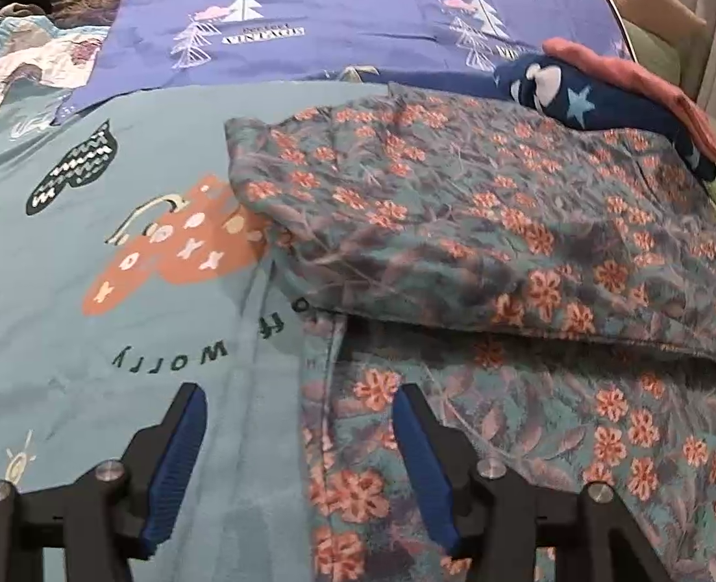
### At which pixel can you see a teal bedsheet, and how far away, in cm?
[23, 305], 24 centimeters

### Judge whether the spot at [63, 277] lies more than 60 centimeters away from the camera.
no

### Distance of the navy star-print garment at [575, 104] from the lens? A rough figure will do.
42 centimeters

### Which is nearer in depth, the blue tree-print sheet at [348, 0] or the spot at [49, 371]?
the spot at [49, 371]

